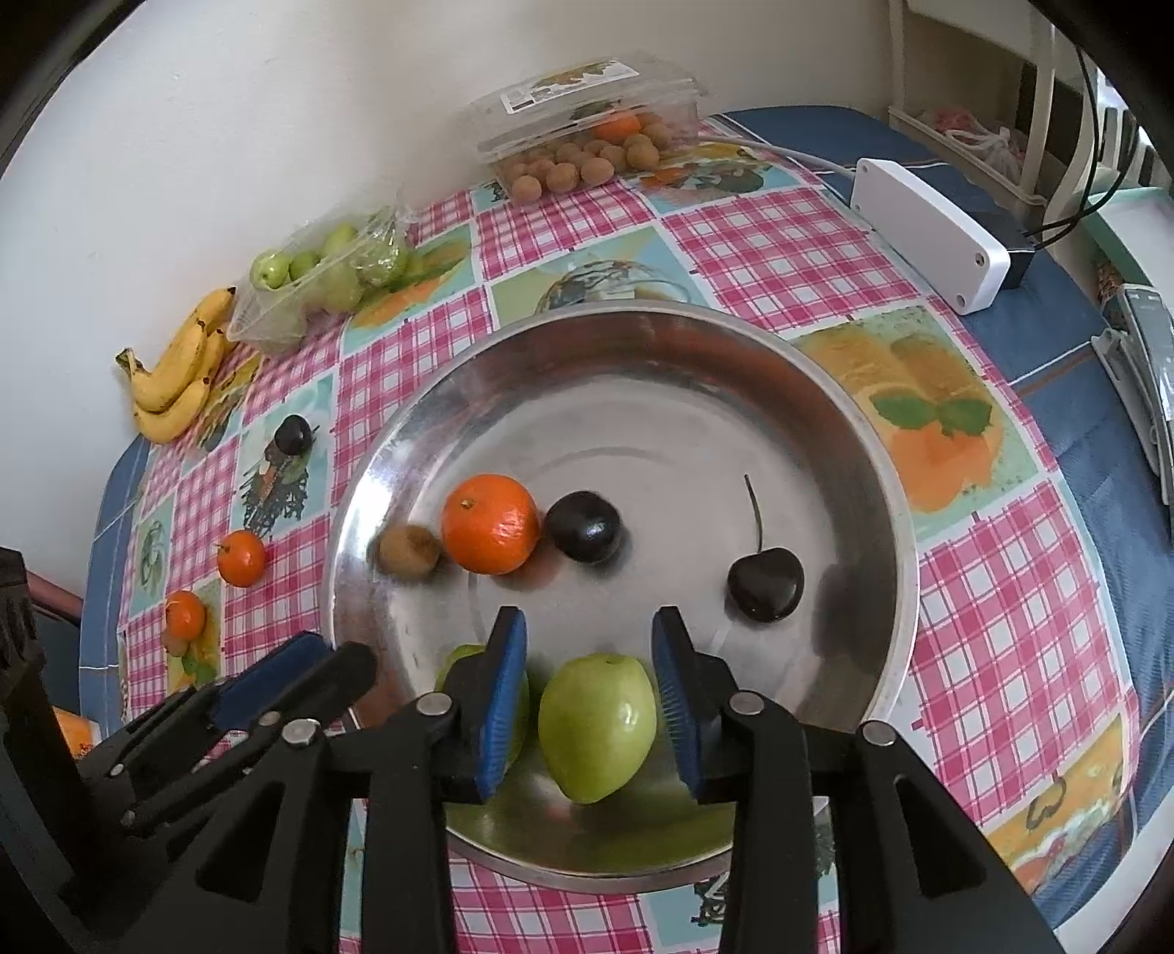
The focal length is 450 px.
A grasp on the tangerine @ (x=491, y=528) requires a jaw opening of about 0.04 metres.
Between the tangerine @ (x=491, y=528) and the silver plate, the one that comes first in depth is the tangerine.
